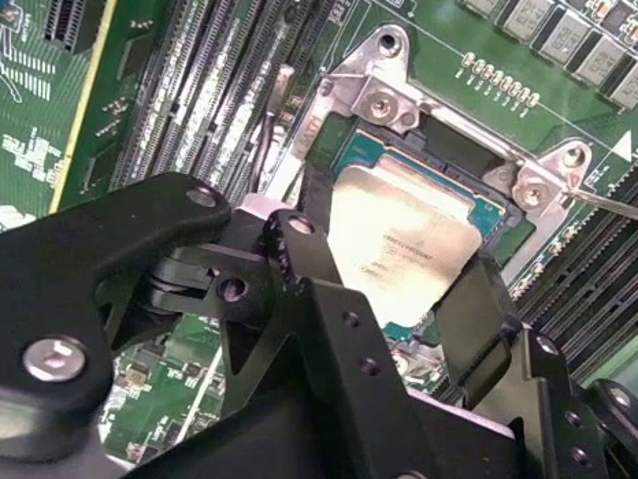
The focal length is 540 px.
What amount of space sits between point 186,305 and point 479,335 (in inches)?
2.64

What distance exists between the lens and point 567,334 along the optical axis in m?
0.167

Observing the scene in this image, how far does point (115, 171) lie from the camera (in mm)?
153

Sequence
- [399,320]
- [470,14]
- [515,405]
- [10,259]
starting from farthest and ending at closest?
[399,320]
[470,14]
[515,405]
[10,259]

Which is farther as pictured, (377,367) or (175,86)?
(175,86)

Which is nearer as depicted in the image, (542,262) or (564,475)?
(564,475)

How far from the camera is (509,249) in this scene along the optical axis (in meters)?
0.155

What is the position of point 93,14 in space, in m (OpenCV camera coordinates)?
(-0.052, -0.052, 0.132)

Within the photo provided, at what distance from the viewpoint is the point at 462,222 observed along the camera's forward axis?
0.142 meters

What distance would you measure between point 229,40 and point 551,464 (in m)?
0.115

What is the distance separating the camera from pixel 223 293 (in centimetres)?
10.9

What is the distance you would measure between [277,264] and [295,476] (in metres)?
0.047

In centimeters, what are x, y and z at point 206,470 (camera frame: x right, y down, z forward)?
(-1.3, 2.7, 6.2)

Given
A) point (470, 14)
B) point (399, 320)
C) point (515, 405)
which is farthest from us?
point (399, 320)

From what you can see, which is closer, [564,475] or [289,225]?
[564,475]

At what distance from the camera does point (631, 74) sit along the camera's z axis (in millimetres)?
124

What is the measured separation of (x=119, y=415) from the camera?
0.692 feet

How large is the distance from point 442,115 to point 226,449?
0.097 metres

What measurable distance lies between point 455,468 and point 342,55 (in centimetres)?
9.9

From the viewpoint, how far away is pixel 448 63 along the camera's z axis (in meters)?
0.133

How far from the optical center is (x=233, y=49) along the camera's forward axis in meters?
0.136

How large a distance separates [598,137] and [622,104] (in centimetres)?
1.2

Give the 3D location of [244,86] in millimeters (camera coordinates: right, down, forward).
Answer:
(-19, -39, 141)
